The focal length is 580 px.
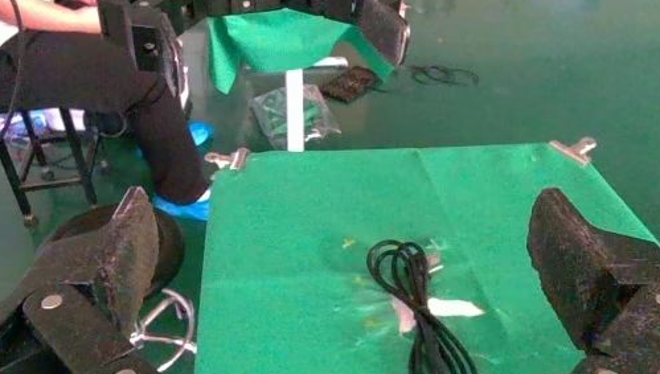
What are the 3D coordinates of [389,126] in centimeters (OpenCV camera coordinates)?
(22.9, -23.9, 226.6)

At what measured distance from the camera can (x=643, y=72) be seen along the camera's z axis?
264.0cm

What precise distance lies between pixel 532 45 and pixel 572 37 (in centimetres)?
24.6

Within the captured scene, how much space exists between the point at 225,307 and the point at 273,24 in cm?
119.0

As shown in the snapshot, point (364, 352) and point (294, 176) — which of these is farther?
point (294, 176)

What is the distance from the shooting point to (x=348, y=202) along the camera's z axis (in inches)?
32.91

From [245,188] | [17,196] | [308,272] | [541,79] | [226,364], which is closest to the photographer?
[226,364]

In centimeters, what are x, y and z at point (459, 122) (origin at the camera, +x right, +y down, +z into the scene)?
(50.7, -25.7, 229.5)

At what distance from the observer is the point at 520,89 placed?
8.224 feet

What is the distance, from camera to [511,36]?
2.94 m

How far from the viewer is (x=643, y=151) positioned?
2.14m

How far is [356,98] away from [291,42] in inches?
30.05

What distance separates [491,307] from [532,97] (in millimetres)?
1960

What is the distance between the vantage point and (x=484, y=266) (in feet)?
2.41

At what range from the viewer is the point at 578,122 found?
2297 millimetres

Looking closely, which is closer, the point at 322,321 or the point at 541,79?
the point at 322,321

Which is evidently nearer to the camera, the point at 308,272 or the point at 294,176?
the point at 308,272

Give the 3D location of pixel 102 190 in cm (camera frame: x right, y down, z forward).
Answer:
(-76.9, 1.3, 191.0)

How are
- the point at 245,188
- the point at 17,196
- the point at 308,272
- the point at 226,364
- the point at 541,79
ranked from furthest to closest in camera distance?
the point at 541,79, the point at 17,196, the point at 245,188, the point at 308,272, the point at 226,364

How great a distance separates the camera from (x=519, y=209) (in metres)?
0.83

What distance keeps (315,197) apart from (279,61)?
3.272 ft

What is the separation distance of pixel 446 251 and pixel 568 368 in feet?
0.66

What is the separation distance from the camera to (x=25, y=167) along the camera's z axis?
1.94 metres
